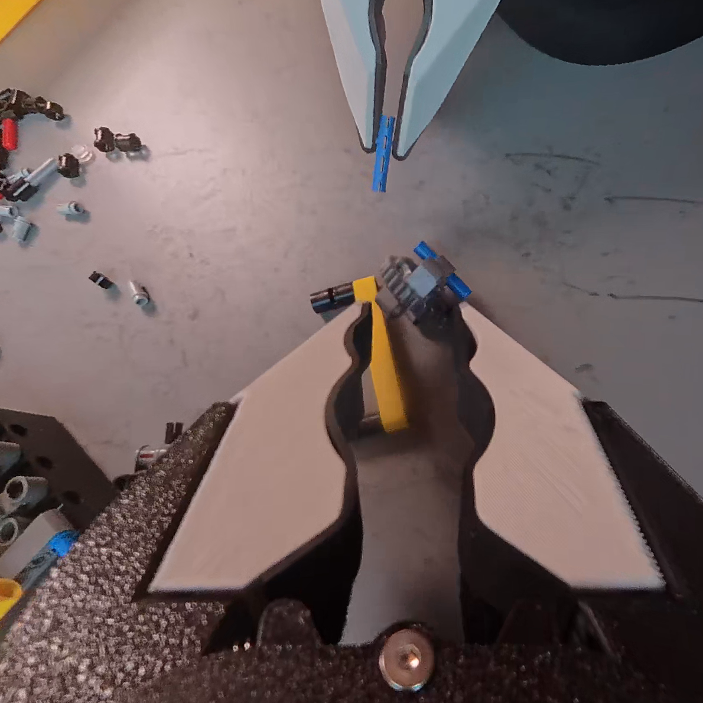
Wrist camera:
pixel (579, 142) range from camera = 16.7 cm.
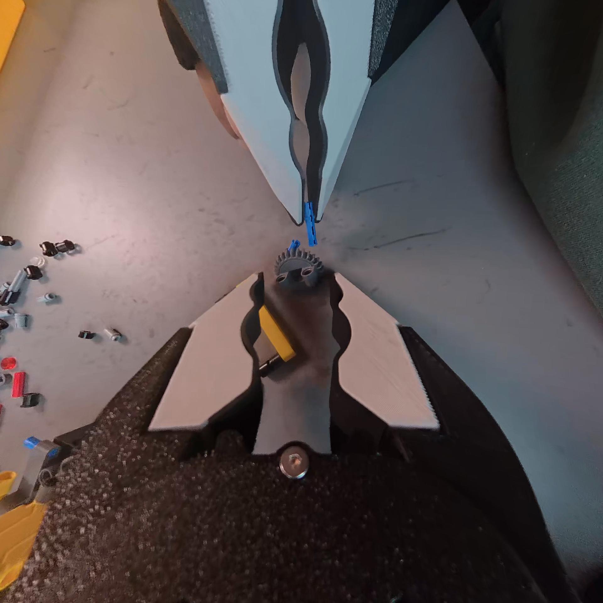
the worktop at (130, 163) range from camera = 18.3 cm.
